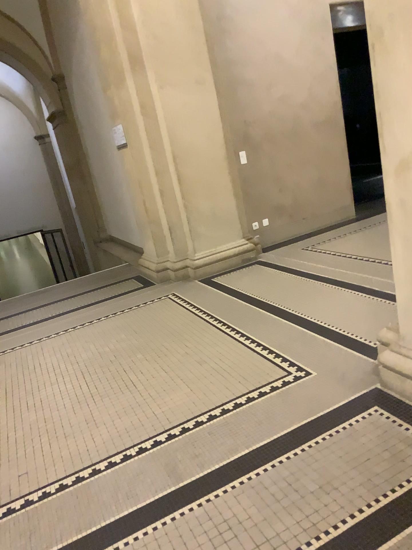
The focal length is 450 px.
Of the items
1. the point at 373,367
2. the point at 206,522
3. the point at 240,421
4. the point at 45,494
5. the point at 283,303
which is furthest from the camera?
the point at 283,303

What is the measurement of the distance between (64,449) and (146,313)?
77.2 inches

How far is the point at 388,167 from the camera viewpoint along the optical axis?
6.45 feet

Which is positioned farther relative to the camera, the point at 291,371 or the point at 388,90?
the point at 291,371

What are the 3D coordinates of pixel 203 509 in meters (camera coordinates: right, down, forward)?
(0.00, 0.97, 1.83)

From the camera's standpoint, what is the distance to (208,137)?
4.88m

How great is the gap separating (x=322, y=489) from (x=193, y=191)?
3.69 metres

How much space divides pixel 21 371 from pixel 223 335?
1.62 m

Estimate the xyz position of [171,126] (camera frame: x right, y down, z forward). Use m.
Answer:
(-0.36, -1.54, 4.91)

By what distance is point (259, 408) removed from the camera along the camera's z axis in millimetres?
2424

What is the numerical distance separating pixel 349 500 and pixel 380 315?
67.3 inches

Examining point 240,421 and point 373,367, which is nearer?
point 240,421

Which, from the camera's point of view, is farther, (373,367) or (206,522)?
(373,367)

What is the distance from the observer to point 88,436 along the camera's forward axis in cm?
252

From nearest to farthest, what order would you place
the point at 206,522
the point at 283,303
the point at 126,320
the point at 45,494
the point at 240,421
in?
the point at 206,522 < the point at 45,494 < the point at 240,421 < the point at 283,303 < the point at 126,320

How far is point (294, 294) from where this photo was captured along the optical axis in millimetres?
3941

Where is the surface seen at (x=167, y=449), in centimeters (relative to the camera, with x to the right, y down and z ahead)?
(-19, 90, 226)

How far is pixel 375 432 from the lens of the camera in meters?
2.05

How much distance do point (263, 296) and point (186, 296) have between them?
33.9 inches

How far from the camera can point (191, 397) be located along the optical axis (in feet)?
8.82

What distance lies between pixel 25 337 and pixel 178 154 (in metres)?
2.44

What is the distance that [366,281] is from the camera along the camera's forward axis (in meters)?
3.88

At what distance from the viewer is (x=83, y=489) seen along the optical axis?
210 cm
